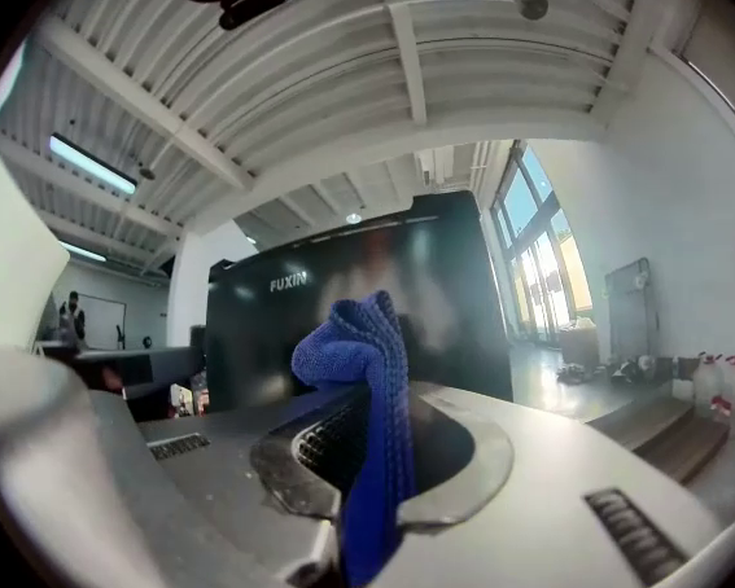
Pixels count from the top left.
* **depth to the spot at pixel 546,144 (metres):** 1.667
* **the spot at pixel 473,174 z distance from camera (metres):** 4.222
* **the spot at pixel 396,260 observed depth (metres):** 0.171
* **distance from camera to the spot at pixel 379,346 (metres):** 0.101
* **measured distance the spot at pixel 477,258 to the spot at pixel 546,144 (metres):** 3.556
